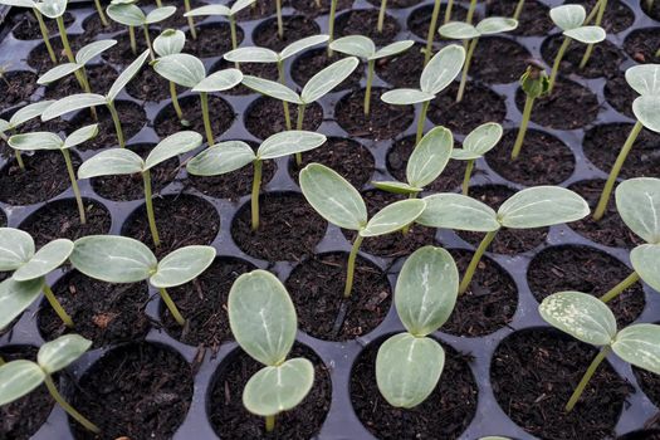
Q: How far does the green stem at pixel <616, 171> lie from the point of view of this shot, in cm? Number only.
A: 31.5
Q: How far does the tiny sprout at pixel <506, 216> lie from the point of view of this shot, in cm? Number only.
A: 26.7
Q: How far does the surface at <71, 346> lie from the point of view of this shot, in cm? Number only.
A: 24.3
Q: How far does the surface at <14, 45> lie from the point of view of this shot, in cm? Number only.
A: 39.7
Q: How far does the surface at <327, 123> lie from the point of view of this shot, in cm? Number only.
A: 35.7
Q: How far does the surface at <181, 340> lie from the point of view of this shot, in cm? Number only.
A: 28.2
